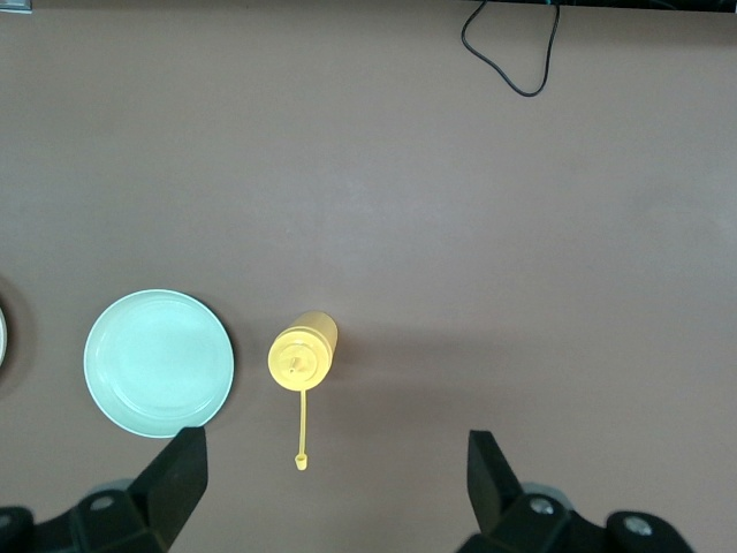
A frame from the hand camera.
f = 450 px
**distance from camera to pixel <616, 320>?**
0.609 m

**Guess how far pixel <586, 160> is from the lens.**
0.601 m

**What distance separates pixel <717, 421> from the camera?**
0.614 m

